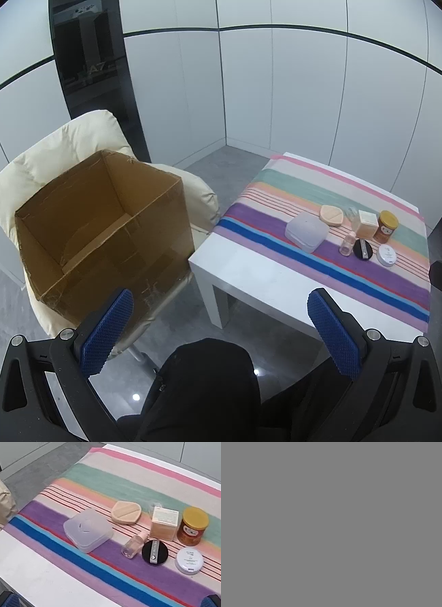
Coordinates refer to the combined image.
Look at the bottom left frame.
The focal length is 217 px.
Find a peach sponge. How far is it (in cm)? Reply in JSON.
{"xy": [125, 512], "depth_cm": 47.7}
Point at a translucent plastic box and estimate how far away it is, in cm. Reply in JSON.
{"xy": [88, 530], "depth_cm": 43.6}
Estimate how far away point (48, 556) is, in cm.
42.8
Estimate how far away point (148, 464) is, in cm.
63.0
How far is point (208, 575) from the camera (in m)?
0.393
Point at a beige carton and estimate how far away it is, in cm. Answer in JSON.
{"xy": [163, 523], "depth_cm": 41.3}
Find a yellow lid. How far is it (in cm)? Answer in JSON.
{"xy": [194, 526], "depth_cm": 39.5}
